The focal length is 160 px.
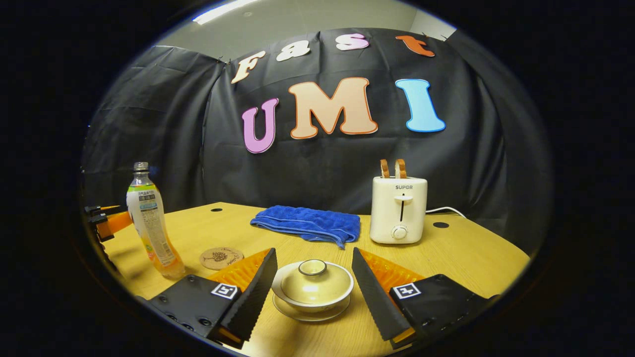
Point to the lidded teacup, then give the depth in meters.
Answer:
[312, 285], 0.127 meters

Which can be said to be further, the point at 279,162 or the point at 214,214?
the point at 279,162

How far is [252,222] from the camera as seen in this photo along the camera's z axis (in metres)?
0.480

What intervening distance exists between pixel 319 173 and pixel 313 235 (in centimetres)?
39.0

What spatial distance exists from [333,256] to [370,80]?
0.806 metres

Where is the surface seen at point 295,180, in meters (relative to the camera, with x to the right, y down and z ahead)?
(-0.104, -0.004, 0.768)

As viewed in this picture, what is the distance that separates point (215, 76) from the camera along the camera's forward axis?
0.864 m

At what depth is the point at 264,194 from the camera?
0.842 meters

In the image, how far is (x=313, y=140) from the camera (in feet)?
2.284

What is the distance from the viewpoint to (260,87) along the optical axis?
77.3 centimetres

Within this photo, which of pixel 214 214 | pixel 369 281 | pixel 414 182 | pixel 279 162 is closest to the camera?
pixel 369 281

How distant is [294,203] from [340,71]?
80.0 cm

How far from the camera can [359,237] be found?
15.62 inches

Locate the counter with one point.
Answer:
[461,258]

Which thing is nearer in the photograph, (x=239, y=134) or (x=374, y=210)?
(x=374, y=210)

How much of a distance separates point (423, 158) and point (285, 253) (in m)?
0.635

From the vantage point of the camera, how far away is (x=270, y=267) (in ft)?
0.373

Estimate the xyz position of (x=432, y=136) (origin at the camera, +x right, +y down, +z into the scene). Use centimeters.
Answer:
(49.4, -22.0, 52.6)

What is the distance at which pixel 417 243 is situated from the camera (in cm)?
31.4
